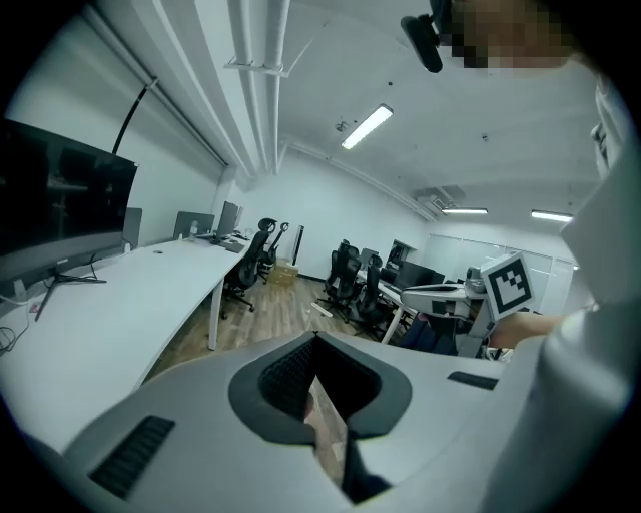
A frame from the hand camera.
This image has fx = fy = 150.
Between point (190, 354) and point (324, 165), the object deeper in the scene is point (324, 165).
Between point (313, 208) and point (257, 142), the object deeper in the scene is point (313, 208).
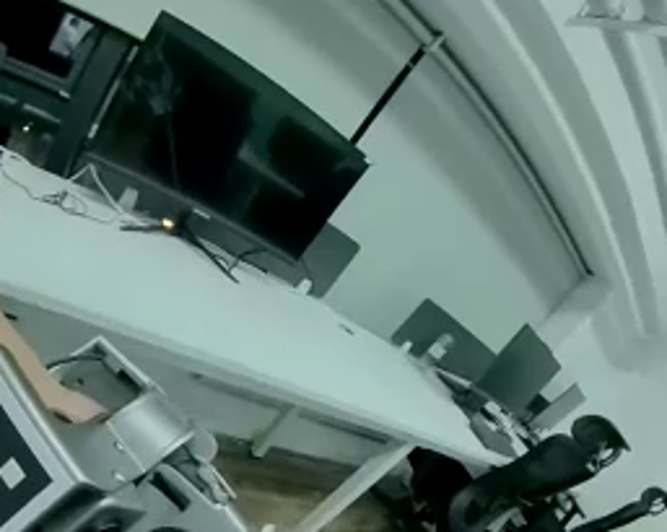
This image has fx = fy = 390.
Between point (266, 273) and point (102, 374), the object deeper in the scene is point (266, 273).
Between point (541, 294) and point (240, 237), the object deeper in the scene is point (541, 294).
